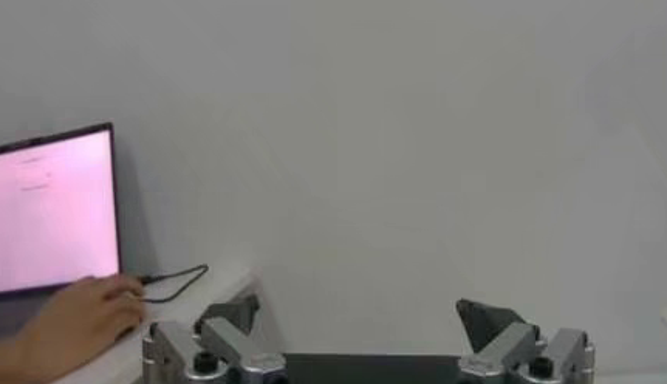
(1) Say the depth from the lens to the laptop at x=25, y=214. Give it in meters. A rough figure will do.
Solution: 0.81 meters.
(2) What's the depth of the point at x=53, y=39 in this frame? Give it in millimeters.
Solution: 821 millimeters.
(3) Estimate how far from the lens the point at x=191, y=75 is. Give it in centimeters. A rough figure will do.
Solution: 77 centimeters.
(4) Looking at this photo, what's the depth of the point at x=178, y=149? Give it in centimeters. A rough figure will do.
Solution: 78 centimeters.
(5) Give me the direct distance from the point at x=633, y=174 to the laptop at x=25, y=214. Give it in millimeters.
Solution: 885 millimeters.
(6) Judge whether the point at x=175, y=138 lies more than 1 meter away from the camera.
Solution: No.
